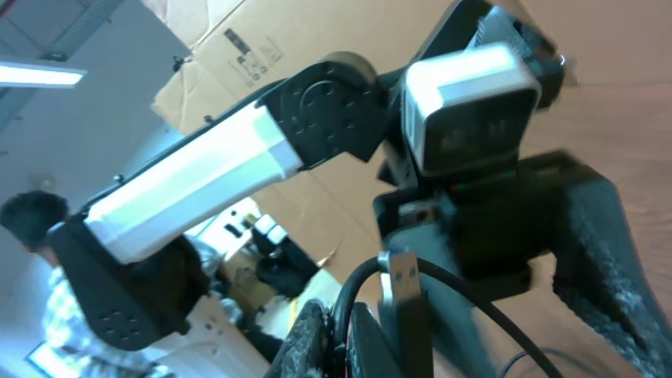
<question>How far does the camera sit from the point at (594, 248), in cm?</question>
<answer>The camera is 14.5cm from the point at (594, 248).</answer>
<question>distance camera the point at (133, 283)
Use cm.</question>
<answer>Roughly 31.3cm from the viewpoint.</answer>
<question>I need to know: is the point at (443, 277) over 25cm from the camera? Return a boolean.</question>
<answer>False</answer>
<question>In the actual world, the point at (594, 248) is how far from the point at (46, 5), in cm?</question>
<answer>approx 422.8cm</answer>
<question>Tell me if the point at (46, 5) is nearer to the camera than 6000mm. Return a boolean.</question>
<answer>True</answer>
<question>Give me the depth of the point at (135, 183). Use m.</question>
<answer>Roughly 0.288m.</answer>
